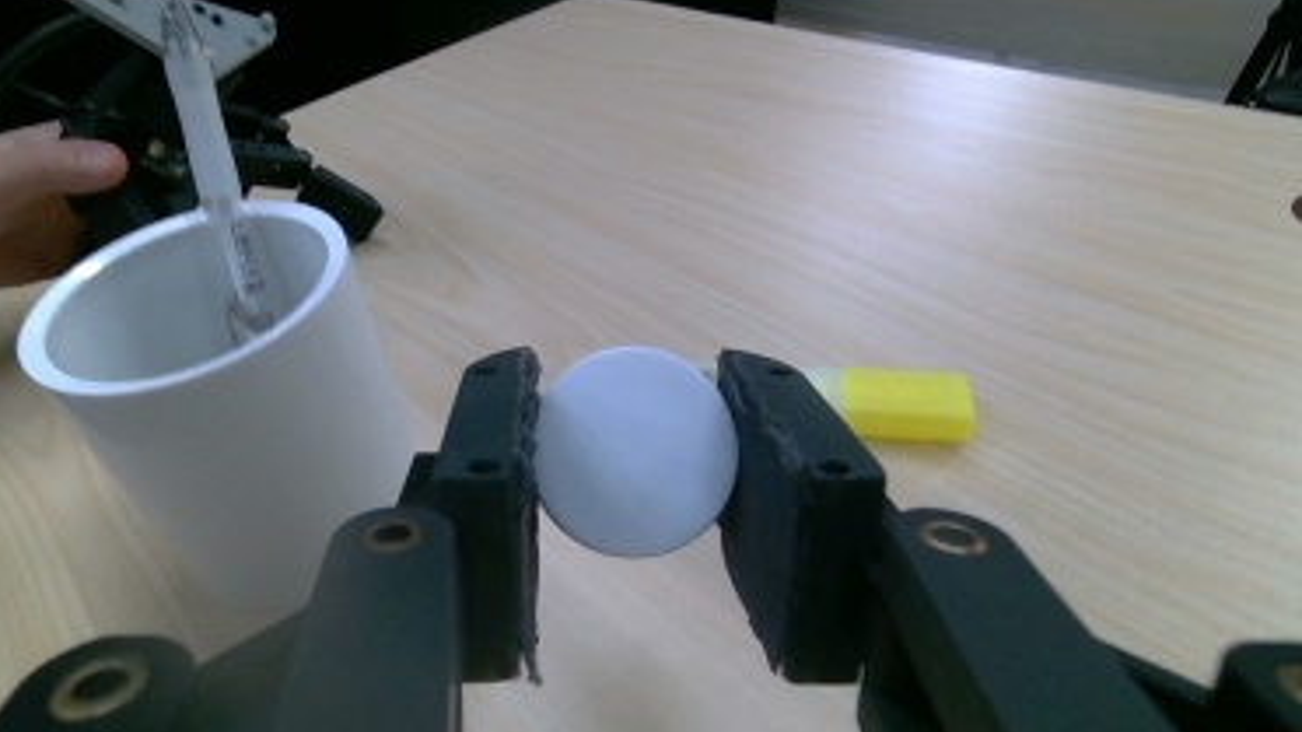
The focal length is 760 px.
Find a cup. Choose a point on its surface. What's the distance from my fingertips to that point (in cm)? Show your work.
Where the fingertips would meet: at (618, 411), depth ≈ 11.2 cm
Cup: at (246, 436), depth ≈ 18.5 cm
Forward = object depth - fingertip depth = 18.5 - 11.2 = 7.3 cm
Right of the fingertips ≈ -8.5 cm
Down from the fingertips ≈ 1.0 cm
Distance = √(forward² + right² + down²) = √(7.3² + (-8.5)² + 1.0²) = 11.2 cm
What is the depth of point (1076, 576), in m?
0.21
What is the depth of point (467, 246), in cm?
38.2
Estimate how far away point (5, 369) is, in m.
0.35
